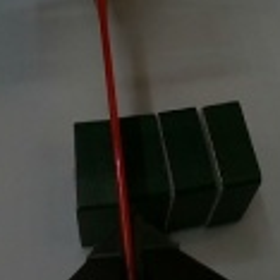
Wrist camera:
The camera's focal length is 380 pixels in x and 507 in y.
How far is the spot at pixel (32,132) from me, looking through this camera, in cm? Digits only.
22.1
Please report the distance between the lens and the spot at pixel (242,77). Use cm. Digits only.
24.6
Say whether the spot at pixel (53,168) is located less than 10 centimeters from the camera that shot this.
No.
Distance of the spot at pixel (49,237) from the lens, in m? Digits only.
0.192
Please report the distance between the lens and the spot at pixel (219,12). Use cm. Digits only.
26.7
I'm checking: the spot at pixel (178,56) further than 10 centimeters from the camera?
Yes.
